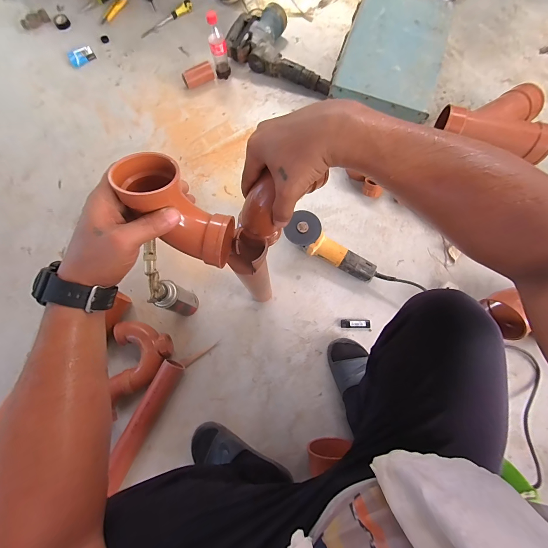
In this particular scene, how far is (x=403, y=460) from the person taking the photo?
0.289 metres

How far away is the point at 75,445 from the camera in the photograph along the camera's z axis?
236 millimetres

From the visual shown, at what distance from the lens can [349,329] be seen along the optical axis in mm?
717

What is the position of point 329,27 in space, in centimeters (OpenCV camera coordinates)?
(20.8, -92.4, 100.4)

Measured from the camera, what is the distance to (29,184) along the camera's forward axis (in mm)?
852

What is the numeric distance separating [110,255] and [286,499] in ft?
1.274

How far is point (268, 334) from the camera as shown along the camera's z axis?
2.380 ft

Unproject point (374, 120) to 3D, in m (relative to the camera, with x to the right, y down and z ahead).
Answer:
(0.089, -0.135, 0.237)

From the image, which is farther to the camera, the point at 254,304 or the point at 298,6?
the point at 298,6

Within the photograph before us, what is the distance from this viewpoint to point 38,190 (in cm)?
84.5

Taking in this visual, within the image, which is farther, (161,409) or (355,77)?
(355,77)

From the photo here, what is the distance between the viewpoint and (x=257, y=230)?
0.363 meters

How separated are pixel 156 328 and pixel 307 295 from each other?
42.5 cm

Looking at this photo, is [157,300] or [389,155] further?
[157,300]

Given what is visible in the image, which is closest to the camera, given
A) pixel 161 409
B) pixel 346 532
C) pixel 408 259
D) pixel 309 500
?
pixel 346 532

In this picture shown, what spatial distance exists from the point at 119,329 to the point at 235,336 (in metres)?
0.299

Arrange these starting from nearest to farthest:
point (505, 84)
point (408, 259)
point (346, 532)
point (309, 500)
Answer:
point (346, 532), point (309, 500), point (408, 259), point (505, 84)

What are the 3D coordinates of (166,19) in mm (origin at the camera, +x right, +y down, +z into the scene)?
(-410, -972, 1023)

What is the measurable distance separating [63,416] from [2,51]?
143.4cm

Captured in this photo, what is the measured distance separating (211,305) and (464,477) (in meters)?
0.627

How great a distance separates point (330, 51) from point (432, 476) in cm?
123.7

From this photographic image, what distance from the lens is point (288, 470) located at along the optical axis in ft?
2.036

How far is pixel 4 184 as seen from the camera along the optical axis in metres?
0.854
